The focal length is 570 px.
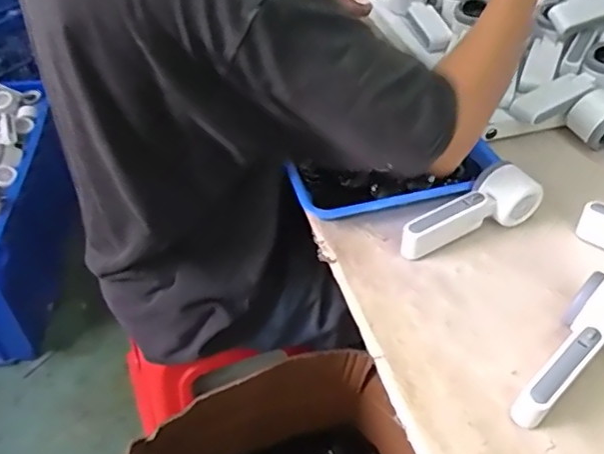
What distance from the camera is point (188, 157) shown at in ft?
1.906

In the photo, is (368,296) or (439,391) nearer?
(439,391)

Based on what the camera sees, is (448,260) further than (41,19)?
Yes

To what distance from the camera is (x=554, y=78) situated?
30.67 inches

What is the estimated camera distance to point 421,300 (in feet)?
1.922

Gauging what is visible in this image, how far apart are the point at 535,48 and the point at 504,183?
0.974ft

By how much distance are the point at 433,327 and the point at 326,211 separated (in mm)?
174

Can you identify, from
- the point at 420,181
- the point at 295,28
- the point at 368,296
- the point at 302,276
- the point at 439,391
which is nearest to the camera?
the point at 295,28

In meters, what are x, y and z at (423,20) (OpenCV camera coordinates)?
(0.192, -0.325, 0.917)

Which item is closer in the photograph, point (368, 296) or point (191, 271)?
point (368, 296)

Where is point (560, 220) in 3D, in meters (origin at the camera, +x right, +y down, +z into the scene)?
(0.292, -0.007, 0.659)

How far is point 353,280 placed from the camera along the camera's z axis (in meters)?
0.598

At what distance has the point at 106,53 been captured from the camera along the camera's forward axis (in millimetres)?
517

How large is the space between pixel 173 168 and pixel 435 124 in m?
0.266

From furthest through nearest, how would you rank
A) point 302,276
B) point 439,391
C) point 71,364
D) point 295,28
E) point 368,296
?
point 71,364 > point 302,276 > point 368,296 > point 439,391 > point 295,28

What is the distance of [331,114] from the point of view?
0.484 m

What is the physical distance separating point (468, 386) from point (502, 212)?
0.211 m

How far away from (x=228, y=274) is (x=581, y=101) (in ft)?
1.631

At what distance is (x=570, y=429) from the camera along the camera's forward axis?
48.2 centimetres

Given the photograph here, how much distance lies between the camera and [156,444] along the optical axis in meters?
0.778

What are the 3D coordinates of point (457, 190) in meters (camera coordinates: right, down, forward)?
(0.177, -0.041, 0.660)

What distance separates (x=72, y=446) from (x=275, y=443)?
498 millimetres

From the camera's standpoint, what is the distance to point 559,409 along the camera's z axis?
1.621ft
